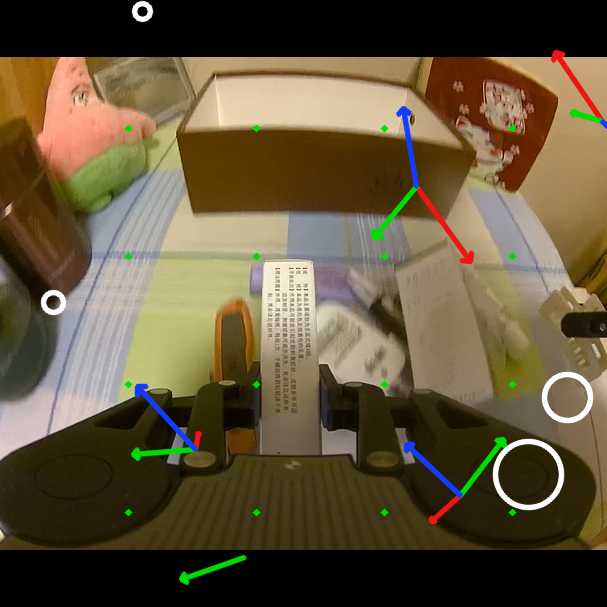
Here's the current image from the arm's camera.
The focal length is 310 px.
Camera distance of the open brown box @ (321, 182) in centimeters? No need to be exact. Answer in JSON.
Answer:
{"estimate_cm": 33}
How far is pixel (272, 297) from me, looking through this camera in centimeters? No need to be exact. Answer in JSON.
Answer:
{"estimate_cm": 15}
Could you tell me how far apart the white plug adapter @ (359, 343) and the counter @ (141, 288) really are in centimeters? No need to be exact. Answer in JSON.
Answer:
{"estimate_cm": 23}
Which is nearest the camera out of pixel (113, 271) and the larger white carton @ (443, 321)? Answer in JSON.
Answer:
{"estimate": "larger white carton @ (443, 321)"}
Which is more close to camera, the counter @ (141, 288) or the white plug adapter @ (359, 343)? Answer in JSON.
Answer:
{"estimate": "white plug adapter"}
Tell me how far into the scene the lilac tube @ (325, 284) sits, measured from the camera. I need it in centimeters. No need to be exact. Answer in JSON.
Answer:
{"estimate_cm": 30}
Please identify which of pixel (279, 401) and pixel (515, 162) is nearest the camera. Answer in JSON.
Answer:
{"estimate": "pixel (279, 401)"}
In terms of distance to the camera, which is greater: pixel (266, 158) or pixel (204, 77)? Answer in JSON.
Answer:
{"estimate": "pixel (204, 77)"}
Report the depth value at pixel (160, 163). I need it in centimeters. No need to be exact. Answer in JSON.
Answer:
{"estimate_cm": 42}
